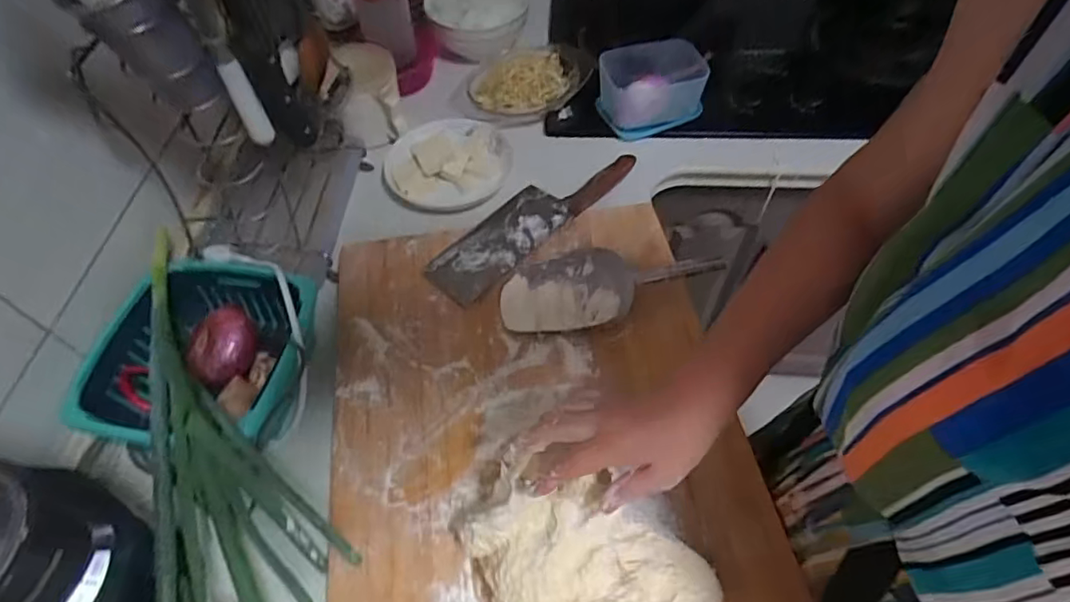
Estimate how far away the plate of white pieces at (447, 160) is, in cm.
81.4
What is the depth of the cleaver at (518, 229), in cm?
73.8
